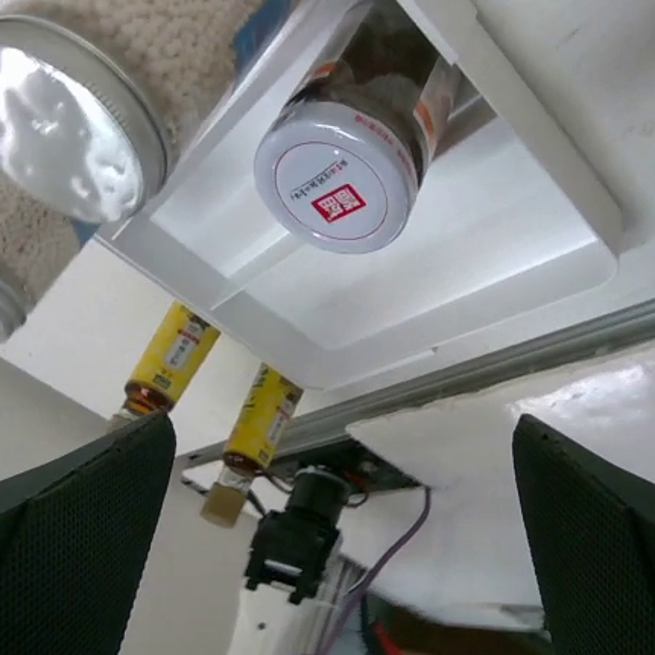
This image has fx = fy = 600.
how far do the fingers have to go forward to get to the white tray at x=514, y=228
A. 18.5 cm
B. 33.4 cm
A

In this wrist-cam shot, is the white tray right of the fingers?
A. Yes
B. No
A

